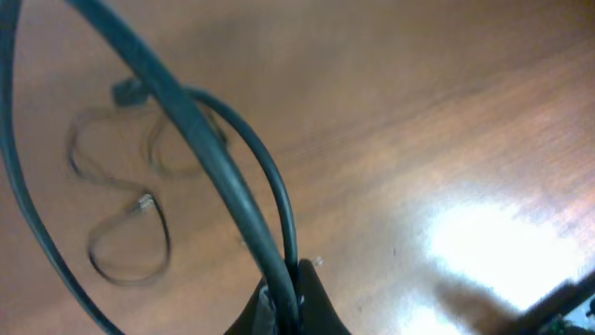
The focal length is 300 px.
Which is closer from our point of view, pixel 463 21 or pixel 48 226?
pixel 48 226

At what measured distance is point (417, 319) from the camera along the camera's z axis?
15.57 inches

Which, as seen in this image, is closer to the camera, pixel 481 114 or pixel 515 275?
pixel 515 275

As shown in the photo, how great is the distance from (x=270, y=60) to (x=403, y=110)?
214mm

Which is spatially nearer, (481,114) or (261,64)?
(261,64)

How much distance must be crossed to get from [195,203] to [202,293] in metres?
0.110

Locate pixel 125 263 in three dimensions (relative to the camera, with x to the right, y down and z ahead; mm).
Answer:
(-207, 115, 362)

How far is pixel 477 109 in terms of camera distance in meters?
0.481

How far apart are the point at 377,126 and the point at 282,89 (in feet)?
0.494

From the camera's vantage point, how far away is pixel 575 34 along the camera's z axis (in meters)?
0.548

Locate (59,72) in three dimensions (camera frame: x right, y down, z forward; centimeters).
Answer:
(-31.9, -12.8, 40.2)

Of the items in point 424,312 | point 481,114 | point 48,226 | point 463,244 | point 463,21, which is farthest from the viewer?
point 463,21

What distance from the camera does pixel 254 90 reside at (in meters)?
0.435

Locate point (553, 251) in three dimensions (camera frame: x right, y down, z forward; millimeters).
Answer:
(381, 125, 445)

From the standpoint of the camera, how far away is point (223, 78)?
43.3cm

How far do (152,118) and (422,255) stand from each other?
41.3 centimetres

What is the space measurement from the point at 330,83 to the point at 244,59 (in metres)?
0.132

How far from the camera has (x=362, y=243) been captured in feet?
1.338

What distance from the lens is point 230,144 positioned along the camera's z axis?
1.350 feet

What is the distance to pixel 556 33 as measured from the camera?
0.542 m

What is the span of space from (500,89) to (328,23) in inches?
11.96

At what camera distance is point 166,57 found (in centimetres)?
42.8

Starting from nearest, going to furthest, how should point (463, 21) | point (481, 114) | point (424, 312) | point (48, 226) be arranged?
point (48, 226), point (424, 312), point (481, 114), point (463, 21)
